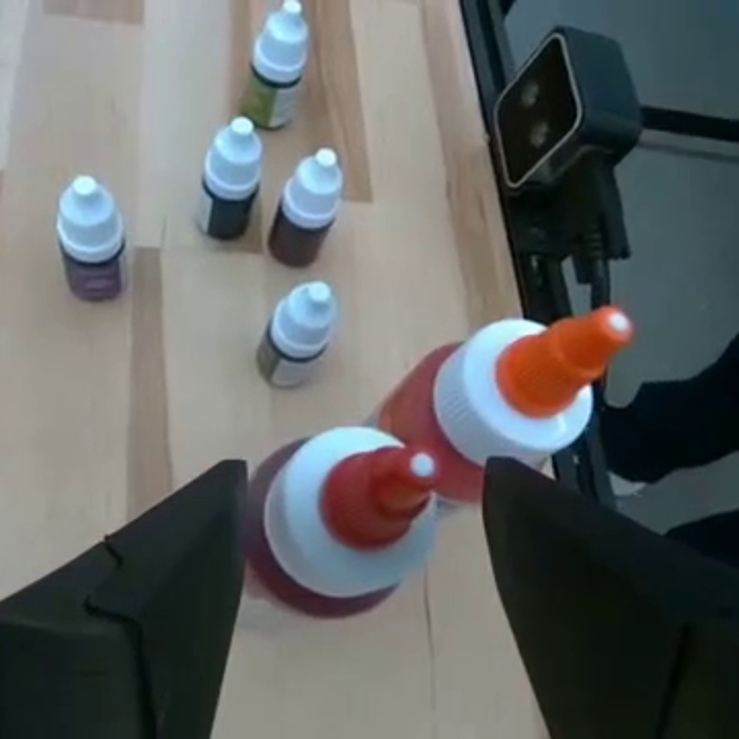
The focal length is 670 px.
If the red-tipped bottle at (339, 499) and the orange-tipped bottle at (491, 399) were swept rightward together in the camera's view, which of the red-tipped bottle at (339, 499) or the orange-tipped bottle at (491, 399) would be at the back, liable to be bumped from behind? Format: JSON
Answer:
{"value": "the red-tipped bottle"}
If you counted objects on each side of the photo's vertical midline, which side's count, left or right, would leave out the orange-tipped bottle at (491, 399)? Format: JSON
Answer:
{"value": "left"}
